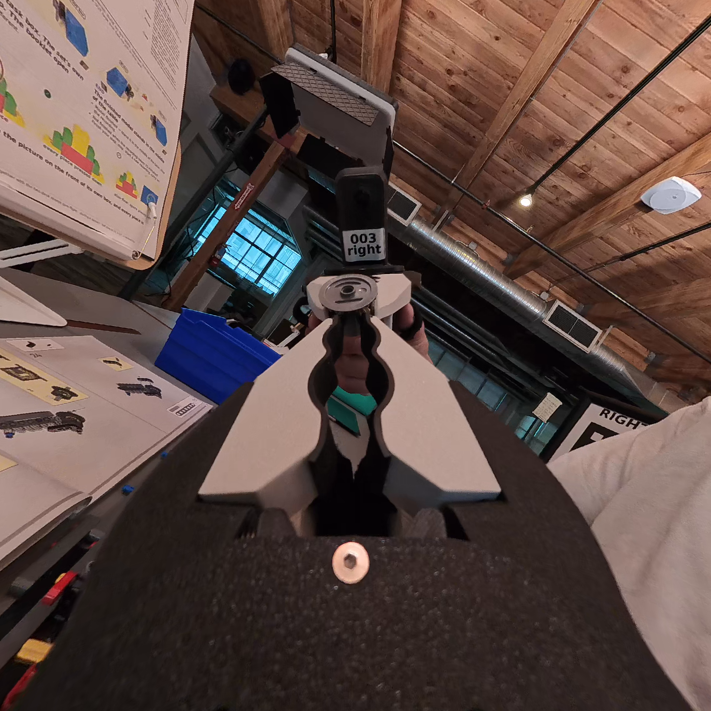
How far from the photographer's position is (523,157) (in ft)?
9.436

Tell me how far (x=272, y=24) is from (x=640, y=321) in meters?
5.269

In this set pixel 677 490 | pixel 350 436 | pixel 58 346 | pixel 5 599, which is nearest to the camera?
pixel 5 599

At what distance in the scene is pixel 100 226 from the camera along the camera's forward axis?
0.363 metres

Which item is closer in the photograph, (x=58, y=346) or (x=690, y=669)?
(x=690, y=669)

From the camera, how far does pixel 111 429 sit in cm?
27.8

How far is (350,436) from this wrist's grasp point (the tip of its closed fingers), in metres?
0.780

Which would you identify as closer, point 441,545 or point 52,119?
point 441,545

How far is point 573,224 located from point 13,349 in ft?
13.272

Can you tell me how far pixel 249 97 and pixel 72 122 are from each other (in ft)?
17.504

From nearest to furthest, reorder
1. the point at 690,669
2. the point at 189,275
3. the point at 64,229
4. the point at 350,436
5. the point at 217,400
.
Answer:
the point at 690,669
the point at 64,229
the point at 217,400
the point at 350,436
the point at 189,275

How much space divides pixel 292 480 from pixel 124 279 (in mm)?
5436

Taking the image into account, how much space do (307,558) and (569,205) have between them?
4.034 m

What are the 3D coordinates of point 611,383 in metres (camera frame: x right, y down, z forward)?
(3.463, 0.383, 4.034)

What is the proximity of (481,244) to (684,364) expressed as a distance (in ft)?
9.879

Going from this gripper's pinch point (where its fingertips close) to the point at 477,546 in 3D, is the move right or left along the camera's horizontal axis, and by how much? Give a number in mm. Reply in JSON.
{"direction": "right", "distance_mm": 22}

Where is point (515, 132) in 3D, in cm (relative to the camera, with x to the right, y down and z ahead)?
(145.1, -202.2, 270.3)

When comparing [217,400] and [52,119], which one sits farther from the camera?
[217,400]

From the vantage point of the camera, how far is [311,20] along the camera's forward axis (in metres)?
2.983

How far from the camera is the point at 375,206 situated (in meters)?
0.260

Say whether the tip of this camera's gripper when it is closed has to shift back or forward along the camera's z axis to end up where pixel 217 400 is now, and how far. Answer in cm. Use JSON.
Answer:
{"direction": "forward", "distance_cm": 33.7}

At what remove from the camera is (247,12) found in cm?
332.4

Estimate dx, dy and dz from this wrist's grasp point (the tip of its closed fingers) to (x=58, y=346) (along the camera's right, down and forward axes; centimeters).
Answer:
(-34.8, 0.3, 19.7)

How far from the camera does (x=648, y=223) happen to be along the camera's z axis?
271.7 cm

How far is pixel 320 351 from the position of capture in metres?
0.111

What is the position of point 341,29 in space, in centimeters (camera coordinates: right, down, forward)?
(-13.0, -312.8, 285.9)

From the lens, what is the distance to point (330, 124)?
2.483 feet
